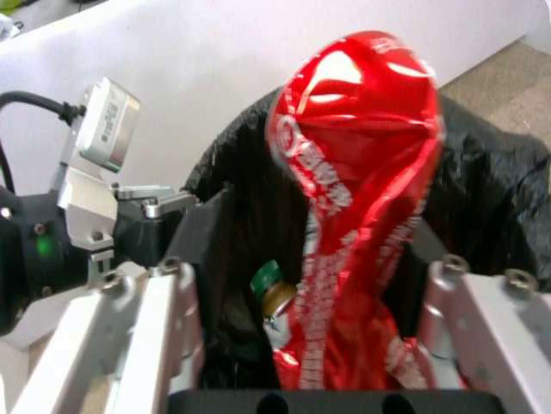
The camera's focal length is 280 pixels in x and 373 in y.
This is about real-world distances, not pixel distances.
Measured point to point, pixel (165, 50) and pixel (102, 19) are 8.3 cm apart.
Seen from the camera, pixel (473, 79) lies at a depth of 86.0 cm.
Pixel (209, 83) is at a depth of 48.2 cm.
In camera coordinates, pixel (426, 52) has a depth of 71.3 cm.
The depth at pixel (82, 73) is 39.0 cm.
